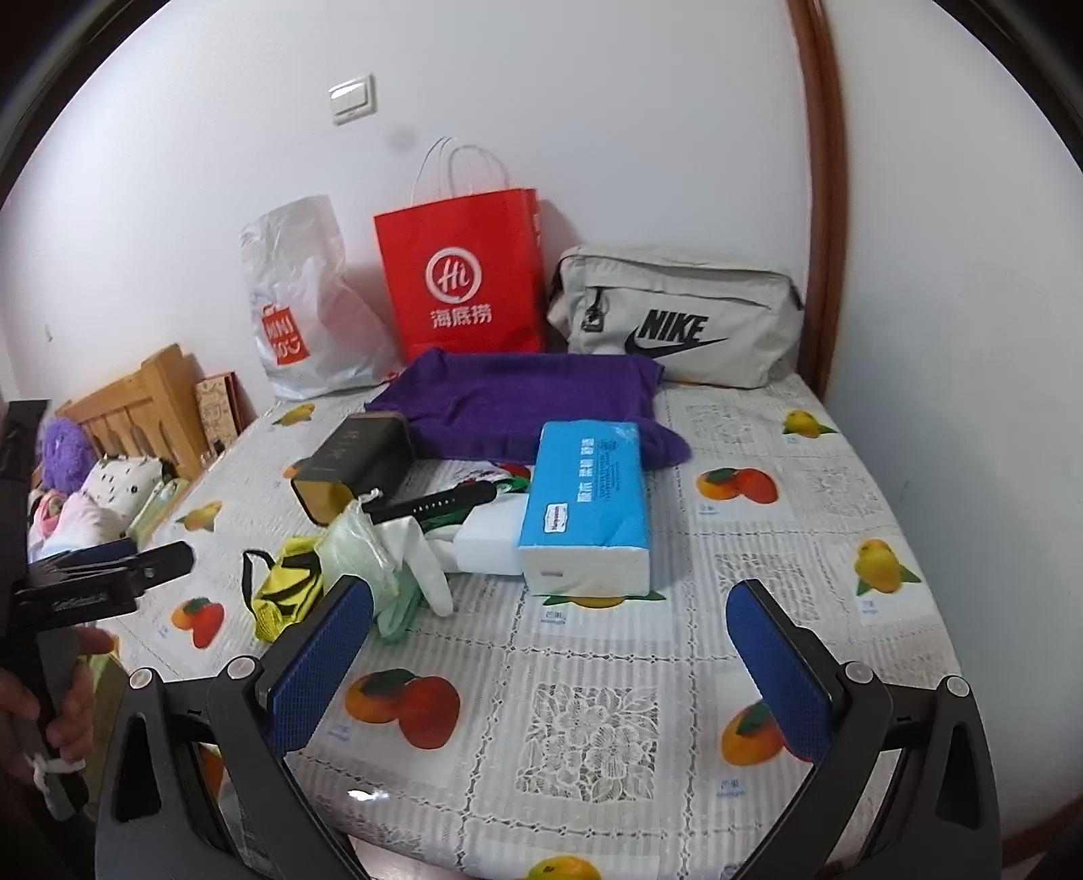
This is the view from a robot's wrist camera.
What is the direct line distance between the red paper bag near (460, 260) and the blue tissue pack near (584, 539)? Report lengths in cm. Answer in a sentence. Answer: The straight-line distance between the red paper bag near (460, 260) and the blue tissue pack near (584, 539) is 46.3 cm.
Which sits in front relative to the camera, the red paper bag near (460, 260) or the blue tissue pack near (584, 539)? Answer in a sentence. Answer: Out of the red paper bag near (460, 260) and the blue tissue pack near (584, 539), closest to the camera is the blue tissue pack.
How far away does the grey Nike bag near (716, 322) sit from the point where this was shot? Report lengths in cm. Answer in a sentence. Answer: The camera is separated from the grey Nike bag near (716, 322) by 50.9 cm.
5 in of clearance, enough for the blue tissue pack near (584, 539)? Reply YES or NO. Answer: YES
